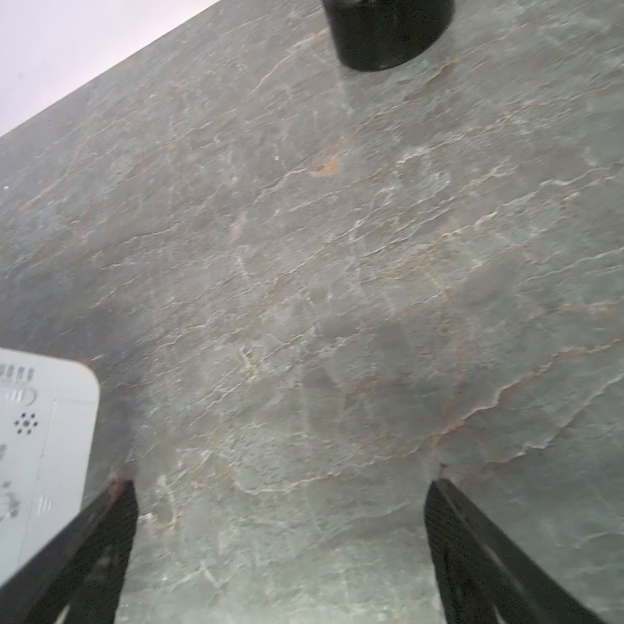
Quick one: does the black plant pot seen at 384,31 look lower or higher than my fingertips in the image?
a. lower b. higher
b
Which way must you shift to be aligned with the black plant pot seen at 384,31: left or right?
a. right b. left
a
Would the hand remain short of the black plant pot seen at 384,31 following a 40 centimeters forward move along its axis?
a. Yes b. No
b
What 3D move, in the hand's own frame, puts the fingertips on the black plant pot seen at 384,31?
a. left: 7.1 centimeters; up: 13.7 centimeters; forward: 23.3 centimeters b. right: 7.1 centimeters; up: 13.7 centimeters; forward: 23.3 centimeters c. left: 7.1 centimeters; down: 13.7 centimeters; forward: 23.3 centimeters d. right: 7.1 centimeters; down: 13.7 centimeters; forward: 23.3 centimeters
b
